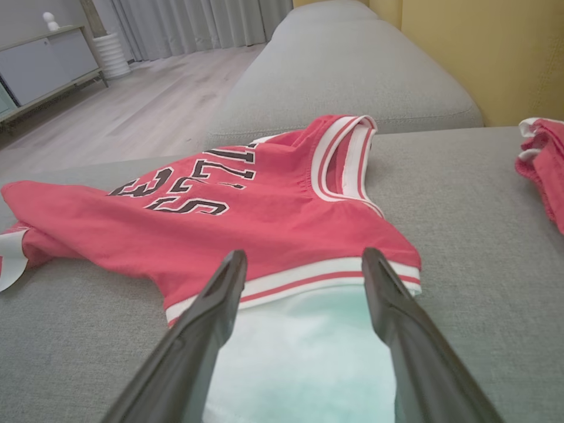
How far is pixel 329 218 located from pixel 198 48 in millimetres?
3843

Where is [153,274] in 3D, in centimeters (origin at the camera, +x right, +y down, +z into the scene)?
(-8.9, 4.4, 20.2)

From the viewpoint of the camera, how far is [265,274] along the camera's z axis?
192 millimetres

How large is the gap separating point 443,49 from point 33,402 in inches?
39.40

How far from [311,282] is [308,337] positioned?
0.108 ft

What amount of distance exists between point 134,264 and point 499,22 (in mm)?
684

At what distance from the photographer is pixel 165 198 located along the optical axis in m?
0.26

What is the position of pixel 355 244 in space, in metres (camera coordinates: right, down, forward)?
(0.048, 0.022, 0.184)

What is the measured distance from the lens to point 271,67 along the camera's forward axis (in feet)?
2.65

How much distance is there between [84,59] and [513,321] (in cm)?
317.9

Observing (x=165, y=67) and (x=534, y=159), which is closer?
(x=534, y=159)

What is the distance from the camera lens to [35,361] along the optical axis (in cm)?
19.3

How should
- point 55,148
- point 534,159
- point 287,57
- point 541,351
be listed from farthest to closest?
point 55,148
point 287,57
point 534,159
point 541,351

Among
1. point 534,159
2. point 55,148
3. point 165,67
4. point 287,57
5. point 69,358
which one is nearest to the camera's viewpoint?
point 69,358

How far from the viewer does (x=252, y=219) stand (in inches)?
9.28

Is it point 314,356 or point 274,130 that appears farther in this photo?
point 274,130

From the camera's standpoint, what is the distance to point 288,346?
0.535ft

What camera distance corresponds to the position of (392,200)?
25.8 cm

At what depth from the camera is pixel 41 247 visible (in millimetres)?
246

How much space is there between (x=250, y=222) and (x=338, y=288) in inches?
3.62

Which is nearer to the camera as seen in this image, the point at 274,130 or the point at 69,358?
the point at 69,358

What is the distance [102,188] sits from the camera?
1.212ft

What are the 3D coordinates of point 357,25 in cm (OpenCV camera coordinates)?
(28.5, -69.9, 112.0)
